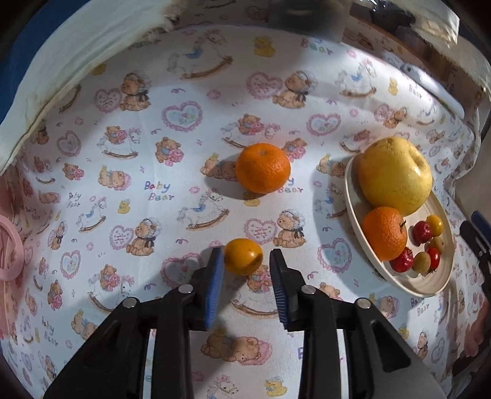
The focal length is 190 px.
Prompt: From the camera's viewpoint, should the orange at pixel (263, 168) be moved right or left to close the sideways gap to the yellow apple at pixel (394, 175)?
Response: Right.

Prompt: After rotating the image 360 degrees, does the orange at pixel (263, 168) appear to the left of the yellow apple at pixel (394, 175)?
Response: Yes.

